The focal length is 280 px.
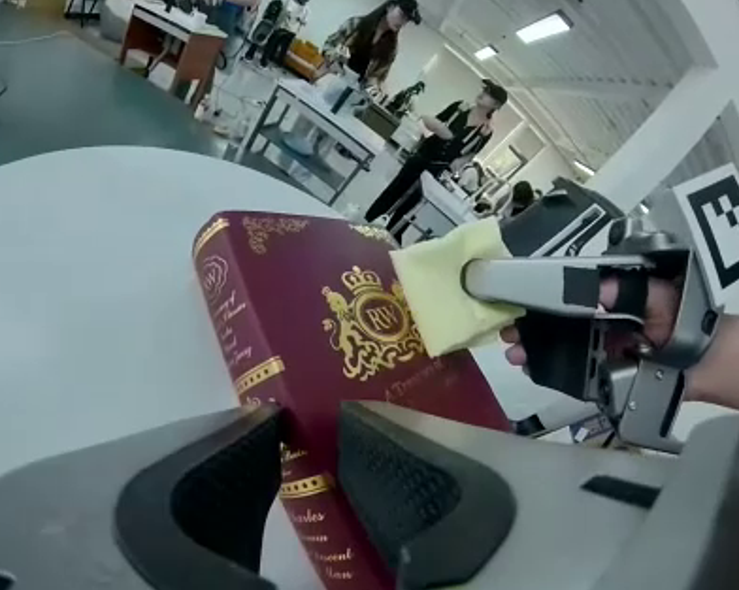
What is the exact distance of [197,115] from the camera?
1318 millimetres

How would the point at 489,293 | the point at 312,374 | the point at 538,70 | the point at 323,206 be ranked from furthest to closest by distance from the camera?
1. the point at 538,70
2. the point at 323,206
3. the point at 489,293
4. the point at 312,374

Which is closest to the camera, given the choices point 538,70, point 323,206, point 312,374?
point 312,374

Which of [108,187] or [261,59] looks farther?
[261,59]

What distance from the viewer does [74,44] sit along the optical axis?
880mm

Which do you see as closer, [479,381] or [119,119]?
[479,381]

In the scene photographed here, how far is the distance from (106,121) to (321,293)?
1.638m

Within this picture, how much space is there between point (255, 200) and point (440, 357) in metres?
0.197

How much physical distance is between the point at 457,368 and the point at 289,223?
0.147 metres

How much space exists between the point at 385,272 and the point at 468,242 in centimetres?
5.8

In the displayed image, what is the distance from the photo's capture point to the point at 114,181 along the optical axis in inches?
5.24

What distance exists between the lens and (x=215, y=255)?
0.370ft

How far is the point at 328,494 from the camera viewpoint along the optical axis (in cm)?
11.3

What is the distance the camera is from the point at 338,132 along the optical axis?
145.1 cm

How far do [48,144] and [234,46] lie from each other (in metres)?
1.843

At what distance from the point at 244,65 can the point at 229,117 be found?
2704 mm

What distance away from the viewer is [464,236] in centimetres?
18.6

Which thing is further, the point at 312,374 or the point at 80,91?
the point at 80,91

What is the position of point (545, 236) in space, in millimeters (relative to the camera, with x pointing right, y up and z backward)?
(704, 213, -1072)

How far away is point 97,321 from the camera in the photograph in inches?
3.83

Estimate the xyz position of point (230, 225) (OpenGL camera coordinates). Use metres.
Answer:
(-0.062, 0.031, -0.115)

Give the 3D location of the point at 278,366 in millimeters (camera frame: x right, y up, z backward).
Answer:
(-34, -28, -105)

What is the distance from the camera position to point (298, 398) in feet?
0.355
